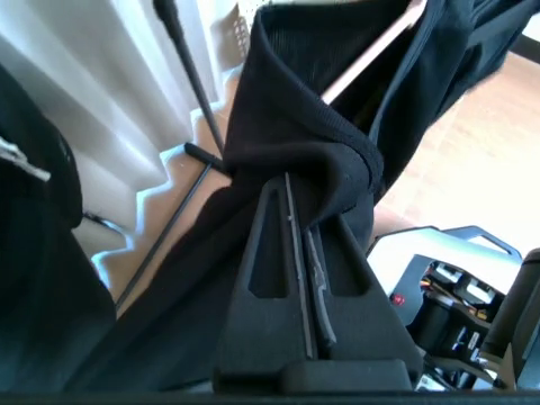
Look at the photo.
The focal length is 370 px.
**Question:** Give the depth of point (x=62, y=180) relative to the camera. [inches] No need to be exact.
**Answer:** 23 inches.

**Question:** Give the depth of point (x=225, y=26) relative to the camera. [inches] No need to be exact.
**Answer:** 44 inches.

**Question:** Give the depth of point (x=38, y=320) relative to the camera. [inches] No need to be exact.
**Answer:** 16 inches.

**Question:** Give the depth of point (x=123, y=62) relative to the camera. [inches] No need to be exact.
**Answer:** 31 inches.

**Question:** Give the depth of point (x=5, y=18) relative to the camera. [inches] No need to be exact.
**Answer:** 21 inches.

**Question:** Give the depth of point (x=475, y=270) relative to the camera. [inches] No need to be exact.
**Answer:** 37 inches.

